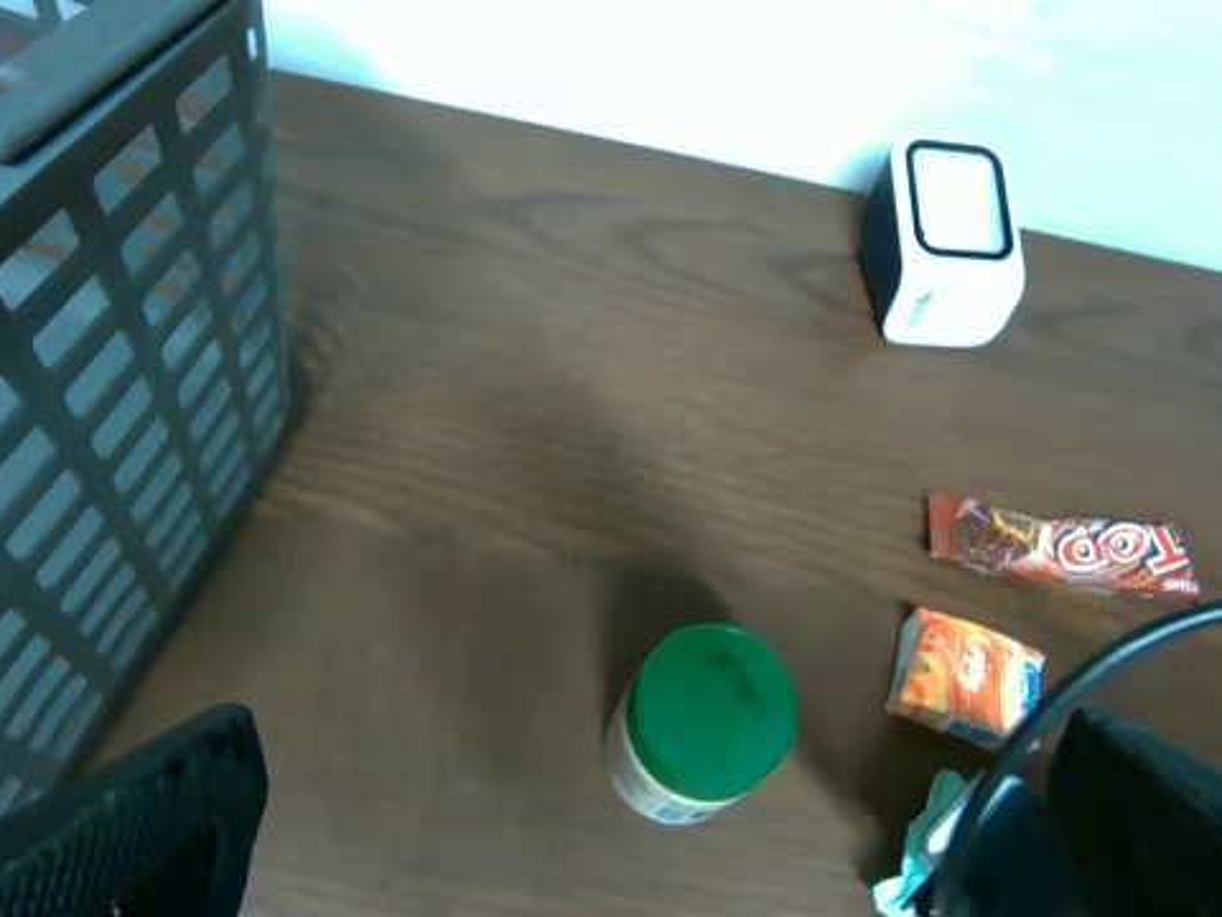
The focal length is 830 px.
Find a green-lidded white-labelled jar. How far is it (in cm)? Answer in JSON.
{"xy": [703, 722], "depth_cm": 31.8}
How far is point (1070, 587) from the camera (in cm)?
47.9
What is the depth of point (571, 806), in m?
0.368
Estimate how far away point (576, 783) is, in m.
0.374
